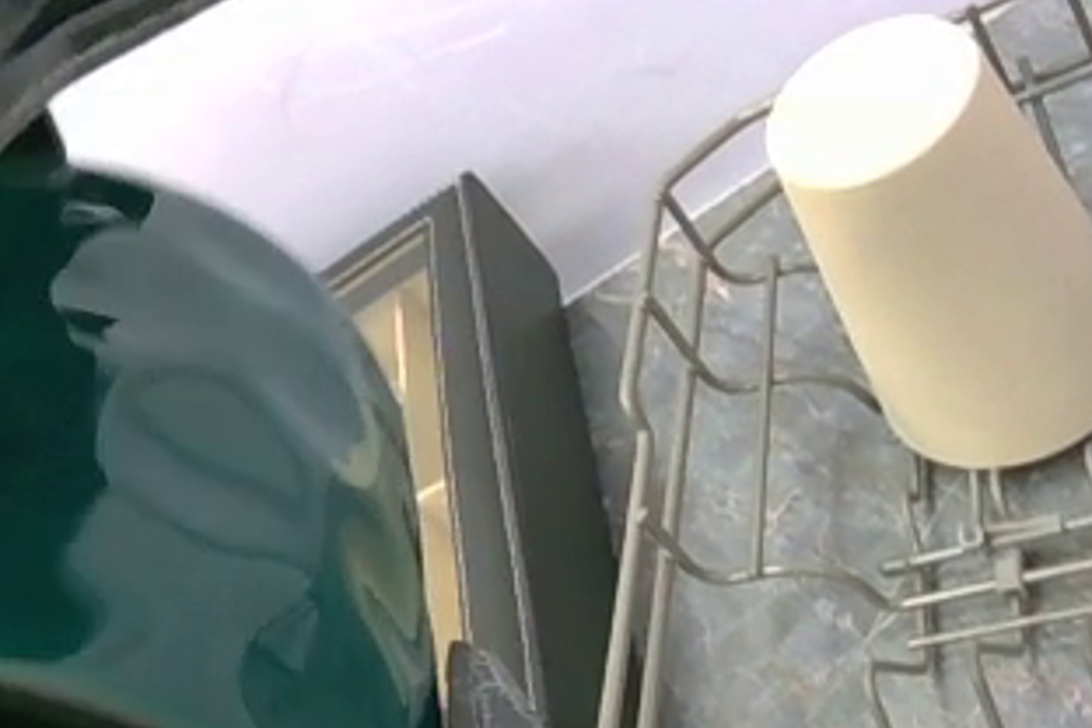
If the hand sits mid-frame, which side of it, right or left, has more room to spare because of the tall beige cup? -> left
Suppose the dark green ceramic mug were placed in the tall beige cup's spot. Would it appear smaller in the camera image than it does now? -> yes
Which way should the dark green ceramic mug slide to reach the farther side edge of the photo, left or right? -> right
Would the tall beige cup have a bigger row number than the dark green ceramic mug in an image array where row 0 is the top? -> no
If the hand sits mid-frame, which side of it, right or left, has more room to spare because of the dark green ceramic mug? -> right
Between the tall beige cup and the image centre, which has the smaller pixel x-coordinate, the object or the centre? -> the centre
